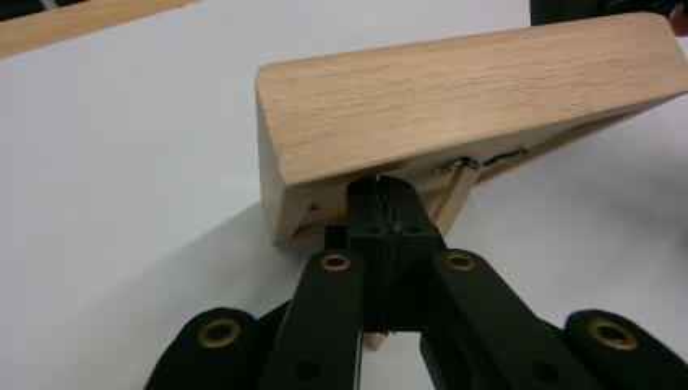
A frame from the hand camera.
* **sensor-to-point at (x=578, y=43) distance:** 9.7 centimetres.
* **distance camera to the point at (x=184, y=194):** 19.6 centimetres.
* **distant one of the point at (x=52, y=54), the point at (x=202, y=135):** The point at (x=52, y=54).
* **distance from camera to the point at (x=36, y=59):** 25.4 centimetres.
